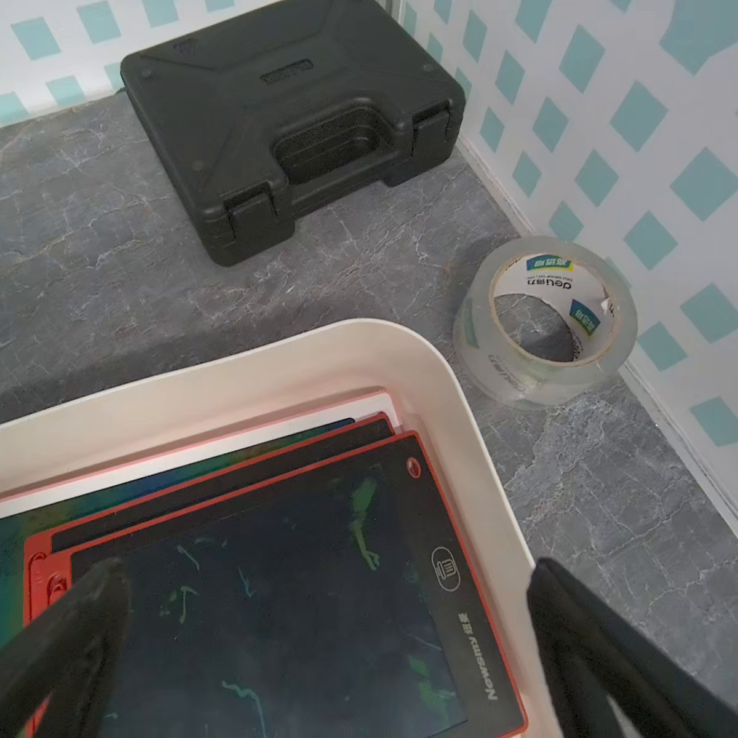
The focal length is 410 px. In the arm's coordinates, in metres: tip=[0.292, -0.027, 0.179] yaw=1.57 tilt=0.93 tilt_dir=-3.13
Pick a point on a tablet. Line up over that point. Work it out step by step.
Tablet: pixel (313, 618)
Going straight down, the gripper lands at: (337, 588)
Offset right in the image: about -0.012 m
Offset up in the image: about -0.014 m
Image right, in the arm's axes = (cos(yaw), sin(yaw)) = (cos(1.57), sin(1.57)) = (0.001, 1.000)
Image up, in the arm's axes = (-sin(yaw), cos(yaw)) = (-1.000, 0.001)
Move = offset right * image right + offset up * image up = -0.012 * (0.001, 1.000) + (-0.014) * (-1.000, 0.001) = (0.014, -0.012) m
New position = tip + move = (0.292, -0.027) + (0.014, -0.012) = (0.306, -0.039) m
Length of the move = sqrt(0.014^2 + (-0.012)^2) = 0.018 m
Lined up before moving (within 0.02 m)? 0.018 < 0.02, so yes
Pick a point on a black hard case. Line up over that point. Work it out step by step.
Black hard case: pixel (293, 103)
Going straight down, the gripper lands at: (337, 588)
Offset right in the image: about -0.035 m
Offset up in the image: about 0.312 m
Image right, in the arm's axes = (cos(yaw), sin(yaw)) = (cos(1.57), sin(1.57)) = (0.001, 1.000)
Image up, in the arm's axes = (-sin(yaw), cos(yaw)) = (-1.000, 0.001)
Move = offset right * image right + offset up * image up = -0.035 * (0.001, 1.000) + 0.312 * (-1.000, 0.001) = (-0.312, -0.035) m
New position = tip + move = (0.292, -0.027) + (-0.312, -0.035) = (-0.020, -0.062) m
Length of the move = sqrt((-0.312)^2 + (-0.035)^2) = 0.314 m
Lined up before moving (within 0.02 m)? 0.314 >= 0.02, so no
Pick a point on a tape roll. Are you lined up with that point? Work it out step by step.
Tape roll: pixel (543, 267)
Going straight down, the gripper lands at: (337, 588)
Offset right in the image: about 0.148 m
Offset up in the image: about 0.192 m
Image right, in the arm's axes = (cos(yaw), sin(yaw)) = (cos(1.57), sin(1.57)) = (0.001, 1.000)
Image up, in the arm's axes = (-sin(yaw), cos(yaw)) = (-1.000, 0.001)
Move = offset right * image right + offset up * image up = 0.148 * (0.001, 1.000) + 0.192 * (-1.000, 0.001) = (-0.192, 0.148) m
New position = tip + move = (0.292, -0.027) + (-0.192, 0.148) = (0.100, 0.121) m
Length of the move = sqrt((-0.192)^2 + 0.148^2) = 0.242 m
Lined up (within 0.02 m)? 0.242 >= 0.02, so no
